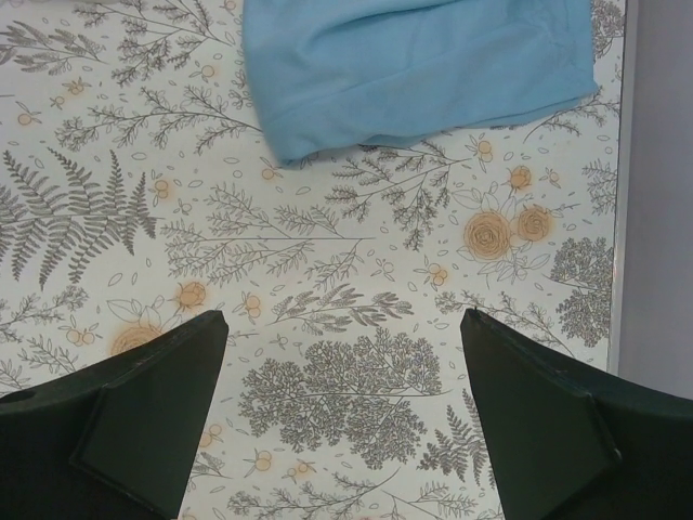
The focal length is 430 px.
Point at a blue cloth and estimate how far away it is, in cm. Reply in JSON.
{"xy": [344, 73], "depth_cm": 28.1}
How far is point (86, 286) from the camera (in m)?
0.30
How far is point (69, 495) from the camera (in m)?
0.07
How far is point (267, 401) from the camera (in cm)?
31.8
